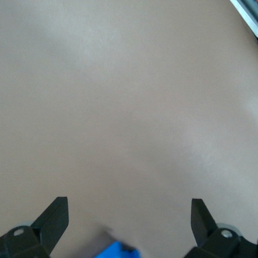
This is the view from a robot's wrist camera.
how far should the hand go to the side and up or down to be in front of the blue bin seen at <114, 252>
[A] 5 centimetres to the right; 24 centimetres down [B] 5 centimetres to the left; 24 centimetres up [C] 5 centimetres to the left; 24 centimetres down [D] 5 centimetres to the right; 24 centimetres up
C
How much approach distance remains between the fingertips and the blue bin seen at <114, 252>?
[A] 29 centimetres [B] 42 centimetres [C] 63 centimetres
A
